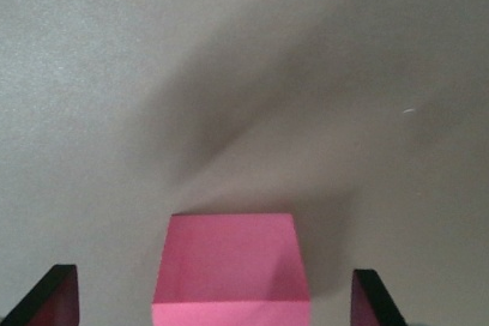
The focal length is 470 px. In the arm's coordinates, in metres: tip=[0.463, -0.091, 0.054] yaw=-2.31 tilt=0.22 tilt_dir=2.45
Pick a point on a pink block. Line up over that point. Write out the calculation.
Pink block: pixel (231, 315)
Going straight down, the gripper lands at: (221, 204)
Gap right in the image ~ 0.006 m
Gap up in the image ~ -0.015 m
Image right, in the arm's axes = (cos(yaw), sin(yaw)) = (cos(-2.31), sin(-2.31)) = (-0.674, -0.739)
Image up, in the arm's axes = (-sin(yaw), cos(yaw)) = (0.739, -0.674)
Move = gap right * image right + gap up * image up = 0.006 * (-0.674, -0.739) + (-0.015) * (0.739, -0.674) = (-0.015, 0.006) m
Goal = tip + move = (0.463, -0.091) + (-0.015, 0.006) = (0.448, -0.085) m
Distance to move = sqrt((-0.015)**2 + 0.006**2) = 0.016 m
Lined up before the move (within 0.02 m)? 0.016 < 0.02, so yes
